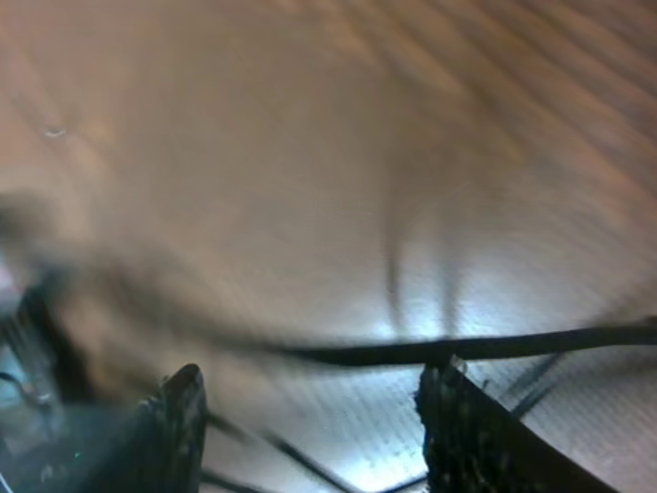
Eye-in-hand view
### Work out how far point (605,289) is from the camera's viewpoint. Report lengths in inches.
7.2 inches.

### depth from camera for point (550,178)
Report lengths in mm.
193 millimeters.

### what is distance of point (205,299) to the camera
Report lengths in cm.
31.9 centimeters.

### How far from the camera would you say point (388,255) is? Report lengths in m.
0.237 meters.

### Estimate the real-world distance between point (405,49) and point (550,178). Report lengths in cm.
9.7 centimeters.

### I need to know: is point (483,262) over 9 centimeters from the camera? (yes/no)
Yes.

